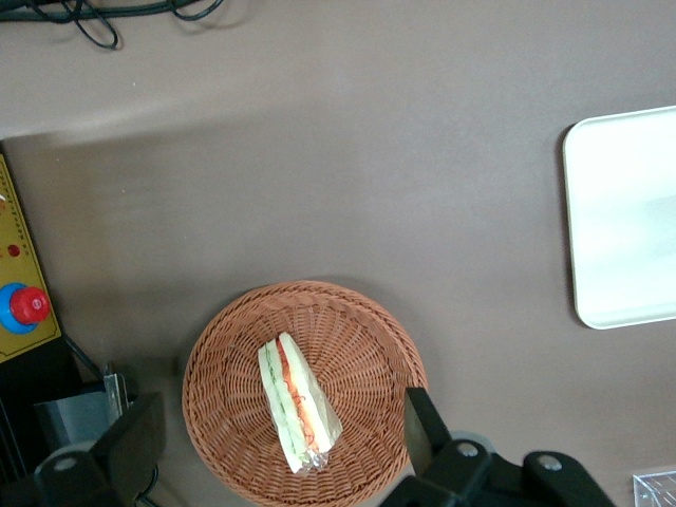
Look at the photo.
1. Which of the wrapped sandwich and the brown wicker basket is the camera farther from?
the brown wicker basket
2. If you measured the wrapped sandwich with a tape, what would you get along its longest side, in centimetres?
15.4 cm
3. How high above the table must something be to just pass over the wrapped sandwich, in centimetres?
12.9 cm
